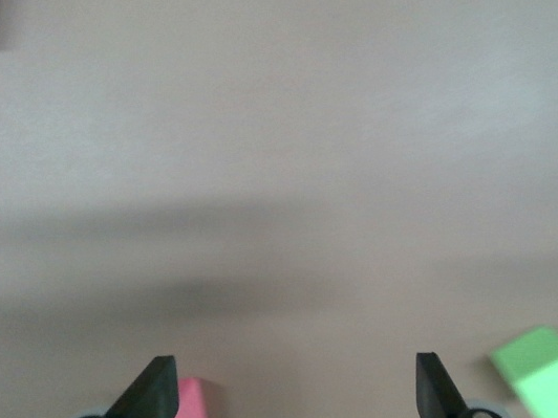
**From fingertips to the green cube at (555,379), what's the distance (inches)? Return JSON.**
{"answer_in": 11.5}

